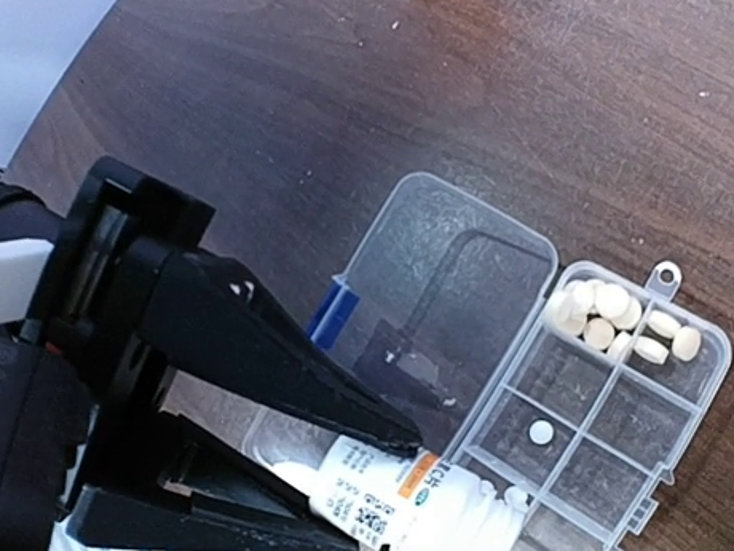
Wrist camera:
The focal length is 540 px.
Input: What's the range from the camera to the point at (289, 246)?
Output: About 25.7 cm.
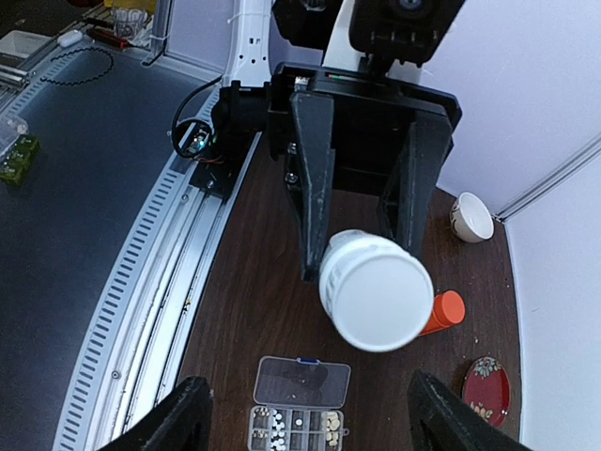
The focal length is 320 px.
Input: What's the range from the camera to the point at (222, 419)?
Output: About 33.9 cm.
